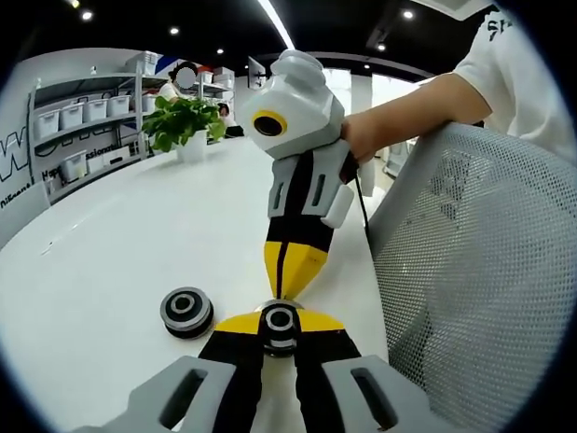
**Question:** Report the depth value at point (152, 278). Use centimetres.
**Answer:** 16.7 cm

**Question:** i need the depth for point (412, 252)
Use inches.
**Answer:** 6.8 in

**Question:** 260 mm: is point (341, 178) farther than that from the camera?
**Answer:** No

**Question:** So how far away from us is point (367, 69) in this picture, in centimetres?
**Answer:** 408.9 cm

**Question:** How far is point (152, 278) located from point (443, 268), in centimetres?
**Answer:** 28.2 cm

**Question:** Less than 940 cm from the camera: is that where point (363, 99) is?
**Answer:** Yes

